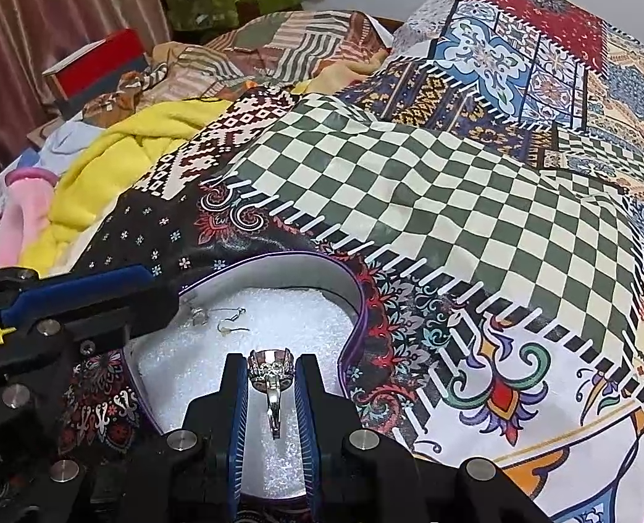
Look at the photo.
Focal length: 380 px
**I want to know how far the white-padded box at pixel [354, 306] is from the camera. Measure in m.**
~0.151 m

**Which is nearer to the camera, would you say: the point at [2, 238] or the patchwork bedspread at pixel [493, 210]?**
the patchwork bedspread at pixel [493, 210]

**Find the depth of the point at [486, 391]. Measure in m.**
~0.144 m

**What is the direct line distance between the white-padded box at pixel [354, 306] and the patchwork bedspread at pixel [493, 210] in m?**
~0.097 m

